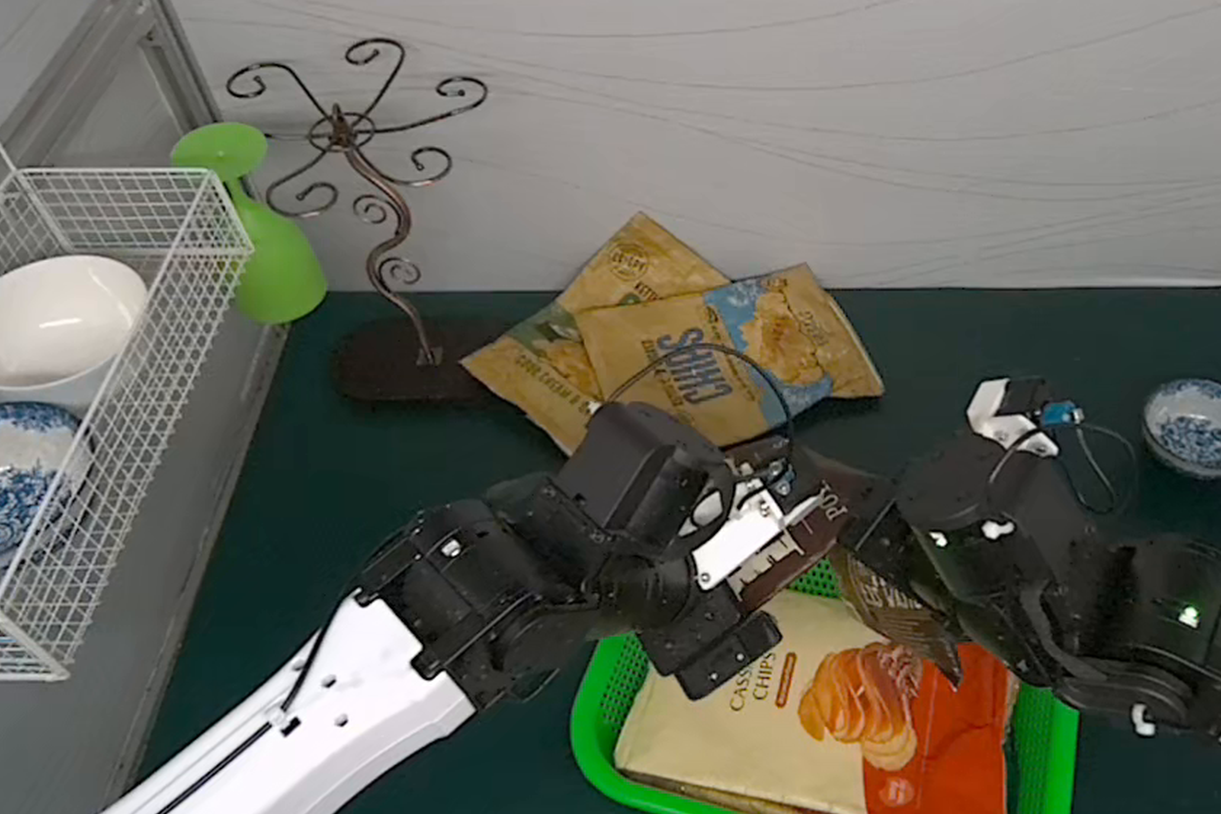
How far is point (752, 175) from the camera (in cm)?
119.0
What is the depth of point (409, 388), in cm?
113.9
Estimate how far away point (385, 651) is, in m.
0.45
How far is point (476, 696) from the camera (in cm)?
45.3
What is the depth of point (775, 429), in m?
1.12
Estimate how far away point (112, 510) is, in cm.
64.6
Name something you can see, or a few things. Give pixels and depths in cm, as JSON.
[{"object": "white bowl in rack", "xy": [55, 323], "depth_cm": 73.0}, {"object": "brown metal scroll stand", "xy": [391, 368], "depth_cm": 115.0}, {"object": "green plastic goblet", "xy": [285, 281], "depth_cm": 97.7}]
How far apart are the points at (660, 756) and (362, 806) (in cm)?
38.3
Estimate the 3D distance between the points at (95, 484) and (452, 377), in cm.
51.8
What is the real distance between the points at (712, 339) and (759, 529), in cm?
59.1
